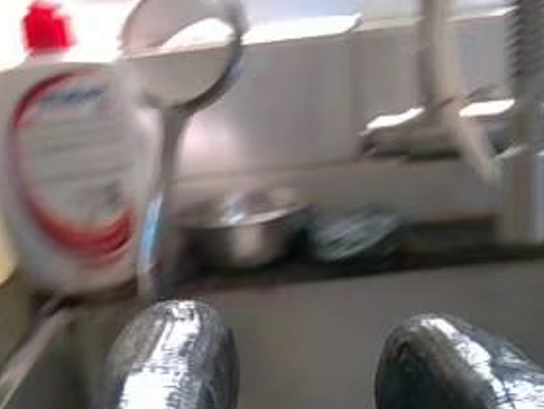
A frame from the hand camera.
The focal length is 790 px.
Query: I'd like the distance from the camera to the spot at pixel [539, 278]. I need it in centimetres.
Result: 44.9
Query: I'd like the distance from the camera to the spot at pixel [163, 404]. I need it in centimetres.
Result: 6.9
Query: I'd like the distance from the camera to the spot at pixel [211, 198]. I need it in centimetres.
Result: 48.2
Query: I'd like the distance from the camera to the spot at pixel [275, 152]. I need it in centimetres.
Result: 49.3
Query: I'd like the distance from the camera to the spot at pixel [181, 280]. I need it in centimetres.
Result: 44.8
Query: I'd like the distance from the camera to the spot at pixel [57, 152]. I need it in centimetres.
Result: 43.0
